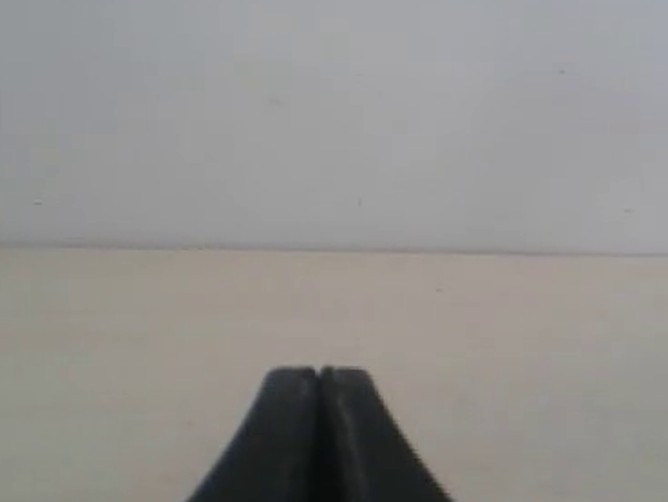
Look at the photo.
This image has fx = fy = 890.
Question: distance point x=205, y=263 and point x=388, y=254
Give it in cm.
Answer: Estimated: 15.8 cm.

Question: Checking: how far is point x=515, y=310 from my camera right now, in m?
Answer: 0.686 m.

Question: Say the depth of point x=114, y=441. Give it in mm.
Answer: Close to 482 mm.

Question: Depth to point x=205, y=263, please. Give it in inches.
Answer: Somewhere near 27.0 in.

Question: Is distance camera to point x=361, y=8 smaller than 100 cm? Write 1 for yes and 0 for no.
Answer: 1

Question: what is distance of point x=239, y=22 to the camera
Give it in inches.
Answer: About 24.7 in from the camera.

